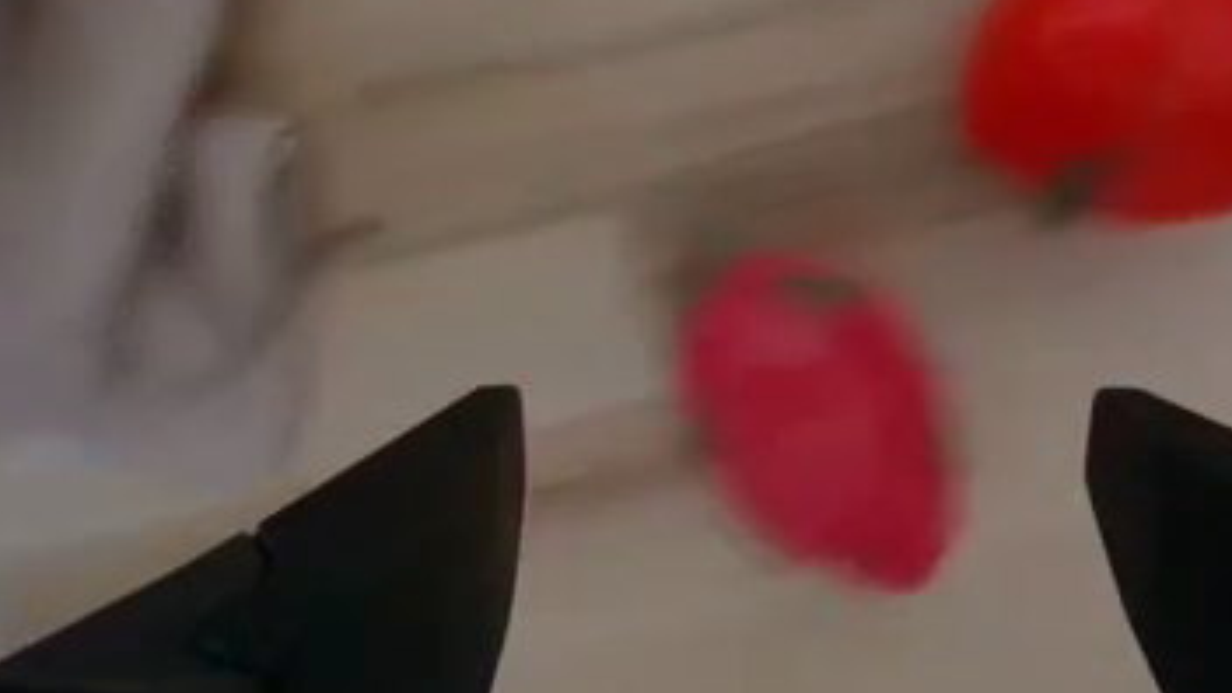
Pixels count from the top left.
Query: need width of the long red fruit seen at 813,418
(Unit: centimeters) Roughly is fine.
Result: 4 centimeters
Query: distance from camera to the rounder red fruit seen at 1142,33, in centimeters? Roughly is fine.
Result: 17 centimeters
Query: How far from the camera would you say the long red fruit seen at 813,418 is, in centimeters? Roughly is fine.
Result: 20 centimeters
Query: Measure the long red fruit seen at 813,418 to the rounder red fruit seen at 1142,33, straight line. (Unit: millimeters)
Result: 82 millimeters
